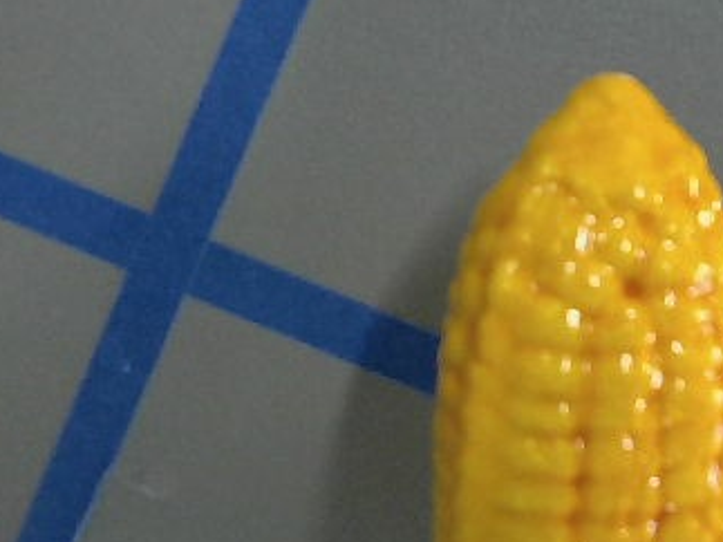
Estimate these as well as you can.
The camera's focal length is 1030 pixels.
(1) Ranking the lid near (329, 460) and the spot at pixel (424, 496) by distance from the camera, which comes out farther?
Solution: Not in frame.
(2) Work out how far the spot at pixel (81, 307) is from the camera's viewpoint.
Solution: ~17 cm.
